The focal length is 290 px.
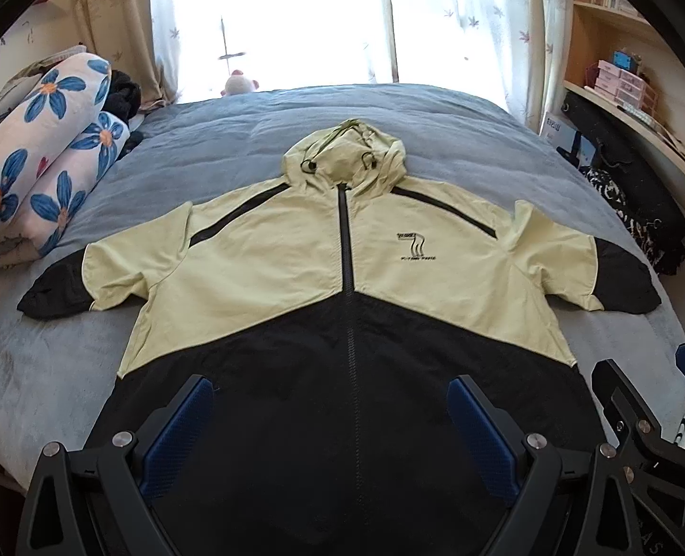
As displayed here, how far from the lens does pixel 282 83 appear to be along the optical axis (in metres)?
1.13

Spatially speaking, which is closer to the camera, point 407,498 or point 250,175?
point 407,498

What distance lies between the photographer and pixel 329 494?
0.19 metres

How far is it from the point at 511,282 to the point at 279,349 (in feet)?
1.00

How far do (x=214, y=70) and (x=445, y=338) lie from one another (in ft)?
4.94

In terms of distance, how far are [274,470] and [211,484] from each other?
2.32 inches

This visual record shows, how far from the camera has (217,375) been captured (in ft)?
0.85

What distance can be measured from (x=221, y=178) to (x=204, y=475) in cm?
55.1

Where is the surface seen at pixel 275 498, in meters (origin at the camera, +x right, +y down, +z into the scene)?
(-0.052, 0.177, 0.181)

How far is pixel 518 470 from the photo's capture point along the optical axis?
0.182 ft

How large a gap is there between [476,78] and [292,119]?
0.94 meters

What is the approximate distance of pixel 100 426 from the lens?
0.653 feet

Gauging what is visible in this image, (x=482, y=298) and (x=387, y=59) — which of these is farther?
(x=387, y=59)

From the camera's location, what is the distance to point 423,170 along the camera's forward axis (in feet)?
1.83

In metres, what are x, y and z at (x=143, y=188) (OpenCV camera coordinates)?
(-0.473, -0.225, 0.559)

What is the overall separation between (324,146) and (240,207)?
23.5cm

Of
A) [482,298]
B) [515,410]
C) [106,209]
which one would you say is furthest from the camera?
[106,209]

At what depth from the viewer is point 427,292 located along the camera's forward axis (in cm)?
34.2

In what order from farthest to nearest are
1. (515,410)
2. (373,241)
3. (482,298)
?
(373,241), (482,298), (515,410)

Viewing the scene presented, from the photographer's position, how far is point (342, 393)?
25.3cm

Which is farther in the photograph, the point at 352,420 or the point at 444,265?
the point at 444,265

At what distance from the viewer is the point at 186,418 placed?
8.2 centimetres

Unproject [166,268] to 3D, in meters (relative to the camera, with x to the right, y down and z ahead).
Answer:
(-0.246, -0.016, 0.358)
